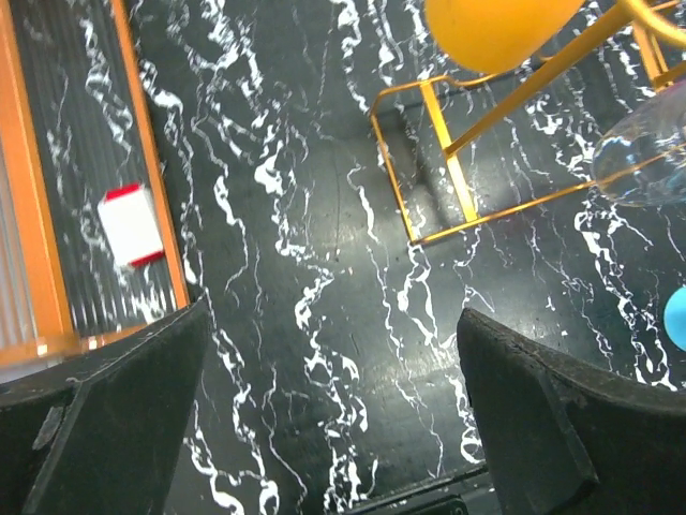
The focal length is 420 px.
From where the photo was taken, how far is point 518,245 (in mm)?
452

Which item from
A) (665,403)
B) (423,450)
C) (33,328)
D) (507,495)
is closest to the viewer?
(665,403)

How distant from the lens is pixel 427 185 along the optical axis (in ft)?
1.487

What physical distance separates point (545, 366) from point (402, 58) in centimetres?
44.8

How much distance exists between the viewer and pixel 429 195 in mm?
452

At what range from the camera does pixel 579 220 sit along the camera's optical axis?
0.456 metres

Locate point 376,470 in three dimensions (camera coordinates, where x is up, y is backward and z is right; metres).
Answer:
(-0.216, -0.430, 0.043)

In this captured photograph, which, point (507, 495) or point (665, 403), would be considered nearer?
point (665, 403)

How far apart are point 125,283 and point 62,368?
1.244 feet

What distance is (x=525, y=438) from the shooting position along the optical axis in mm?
94

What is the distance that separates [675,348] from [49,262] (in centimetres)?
59.2

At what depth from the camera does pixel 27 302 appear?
280mm

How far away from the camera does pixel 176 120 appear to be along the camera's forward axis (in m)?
0.448

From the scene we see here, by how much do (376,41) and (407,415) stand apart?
15.97 inches

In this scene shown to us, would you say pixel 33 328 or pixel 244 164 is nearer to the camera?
pixel 33 328

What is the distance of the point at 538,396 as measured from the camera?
0.088m

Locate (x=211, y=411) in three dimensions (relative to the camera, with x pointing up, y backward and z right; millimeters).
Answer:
(-155, -429, -126)
